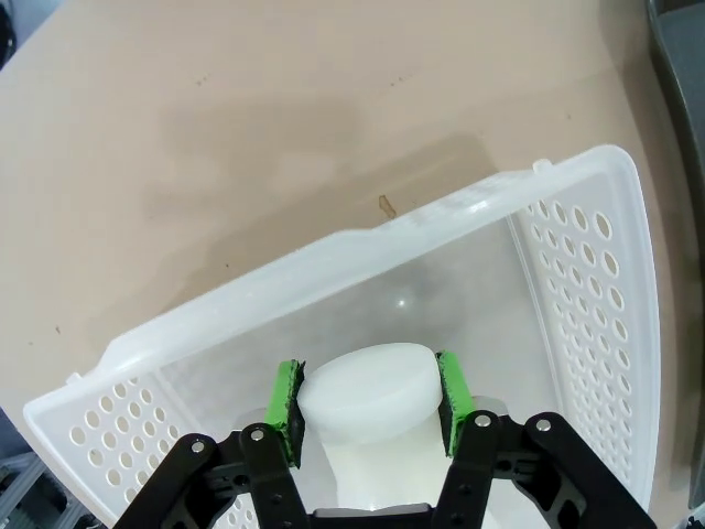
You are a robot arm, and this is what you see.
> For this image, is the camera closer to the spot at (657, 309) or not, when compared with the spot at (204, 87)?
yes
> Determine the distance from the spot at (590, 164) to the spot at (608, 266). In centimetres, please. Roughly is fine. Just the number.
4
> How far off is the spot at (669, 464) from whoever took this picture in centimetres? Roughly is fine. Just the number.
21
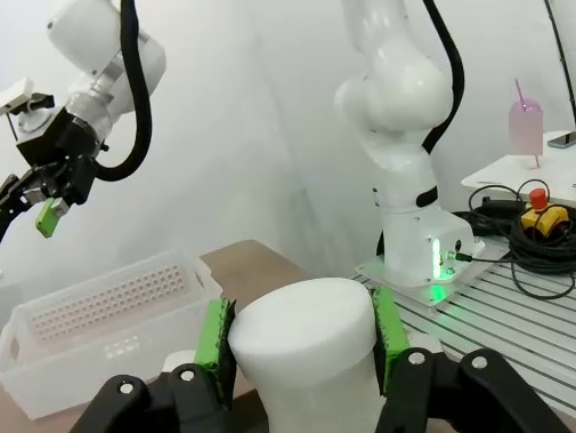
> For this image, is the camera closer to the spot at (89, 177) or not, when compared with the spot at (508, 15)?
yes
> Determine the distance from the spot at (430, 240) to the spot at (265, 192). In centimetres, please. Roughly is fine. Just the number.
83
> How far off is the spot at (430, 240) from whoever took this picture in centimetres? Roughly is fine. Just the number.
70
